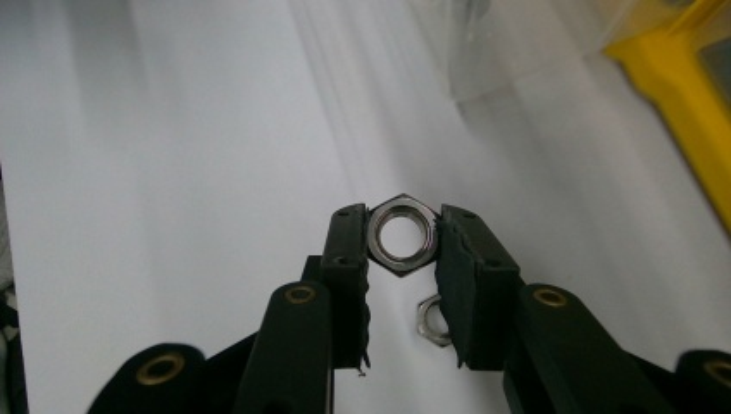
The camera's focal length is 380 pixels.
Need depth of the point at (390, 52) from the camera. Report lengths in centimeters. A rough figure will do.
around 20 centimeters
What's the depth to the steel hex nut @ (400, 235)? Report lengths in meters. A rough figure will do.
around 0.17 meters
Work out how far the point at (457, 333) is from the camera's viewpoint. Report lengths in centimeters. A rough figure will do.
around 8 centimeters
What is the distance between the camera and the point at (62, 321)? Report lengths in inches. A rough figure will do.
around 7 inches
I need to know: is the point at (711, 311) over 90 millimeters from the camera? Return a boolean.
true
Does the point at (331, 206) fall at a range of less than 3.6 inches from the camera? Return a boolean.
false
